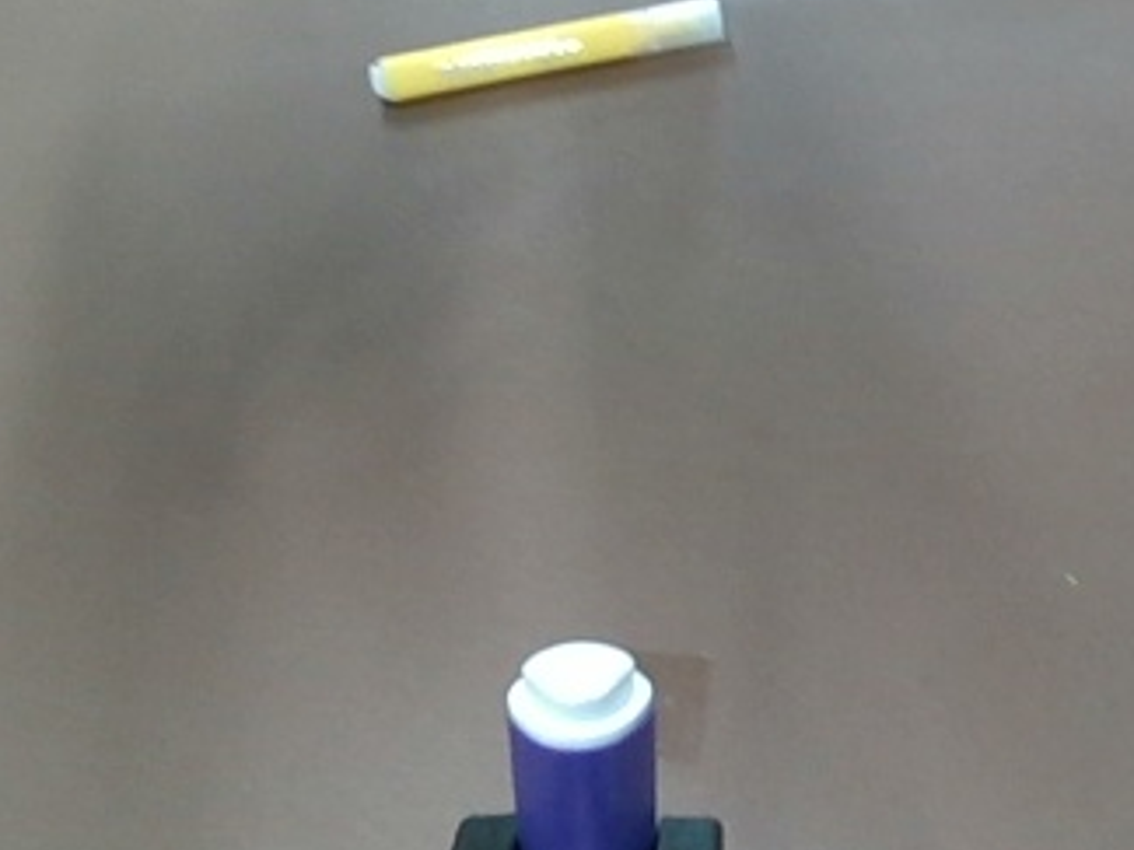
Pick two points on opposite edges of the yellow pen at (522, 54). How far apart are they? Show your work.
Real size ≈ 13.3 cm
Edge pixels: (374, 83), (721, 17)
Apparent size = √((721 - 374)² + (83 - 17)²) = 353 px
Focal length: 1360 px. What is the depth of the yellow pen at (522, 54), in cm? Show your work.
Depth = focal length · real size / apparent size = 1360 · 13.3 / 353 = 51.2 cm
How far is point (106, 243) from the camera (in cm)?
49.5
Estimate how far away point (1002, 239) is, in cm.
44.1
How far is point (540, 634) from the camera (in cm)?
38.1
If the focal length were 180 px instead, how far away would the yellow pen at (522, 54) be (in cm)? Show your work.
Depth = focal length · real size / apparent size = 180 · 13.3 / 353 = 6.8 cm
